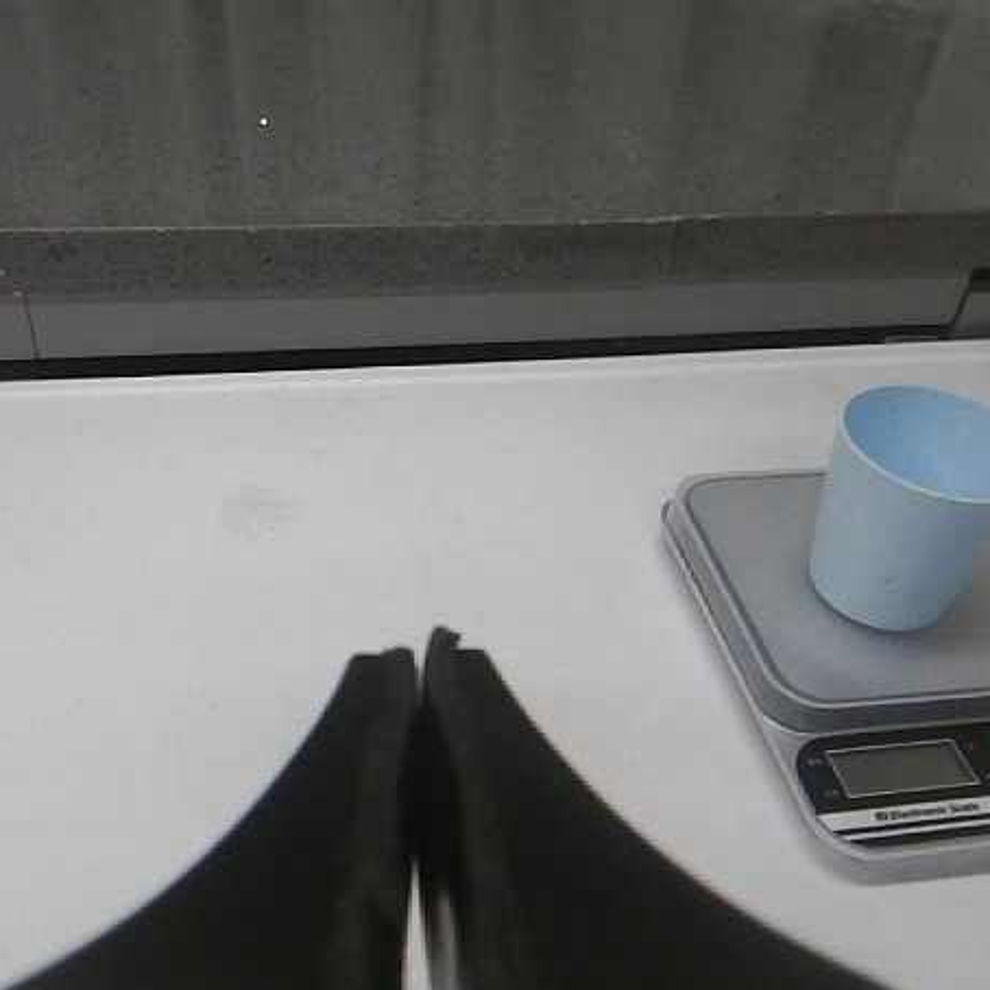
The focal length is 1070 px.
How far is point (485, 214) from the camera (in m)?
0.613
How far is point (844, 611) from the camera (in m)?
0.452
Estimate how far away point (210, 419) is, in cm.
60.8
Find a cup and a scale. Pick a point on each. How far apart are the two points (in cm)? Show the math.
Cup: at (934, 467), depth ≈ 45.0 cm
Scale: at (945, 751), depth ≈ 42.4 cm
Offset in the image plane ≈ 11.2 cm
Depth offset = 45.0 - 42.4 = 2.6 cm
Distance = √(offset in the image plane² + depth offset²) = √(11.2² + 2.6²) = 11.5 cm
